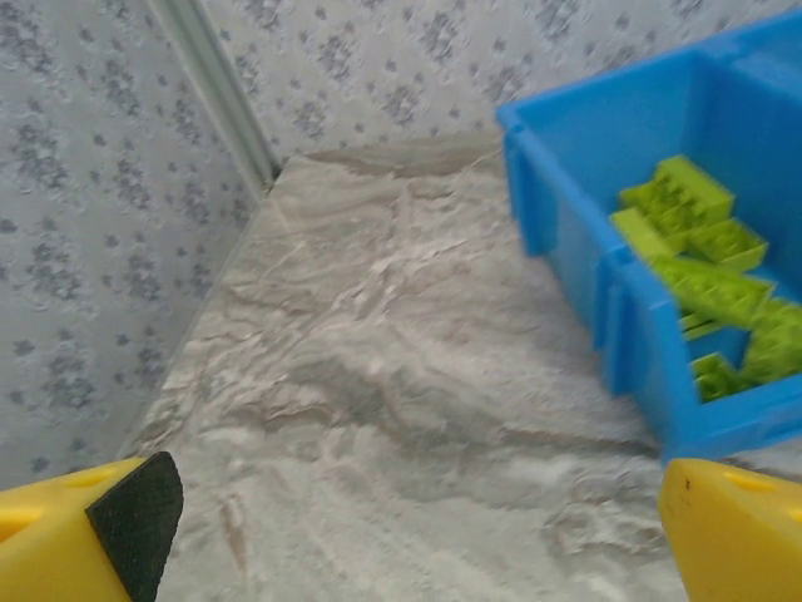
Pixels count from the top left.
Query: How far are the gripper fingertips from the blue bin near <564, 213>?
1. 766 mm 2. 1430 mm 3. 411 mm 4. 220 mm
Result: 4
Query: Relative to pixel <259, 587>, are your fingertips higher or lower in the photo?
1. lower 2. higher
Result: 2
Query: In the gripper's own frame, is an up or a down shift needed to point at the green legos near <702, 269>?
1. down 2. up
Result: 1
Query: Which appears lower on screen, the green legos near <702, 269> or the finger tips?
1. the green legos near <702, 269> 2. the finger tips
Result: 2
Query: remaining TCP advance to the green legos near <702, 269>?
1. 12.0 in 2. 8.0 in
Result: 2
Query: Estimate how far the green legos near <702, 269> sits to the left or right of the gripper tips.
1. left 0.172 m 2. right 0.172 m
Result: 2
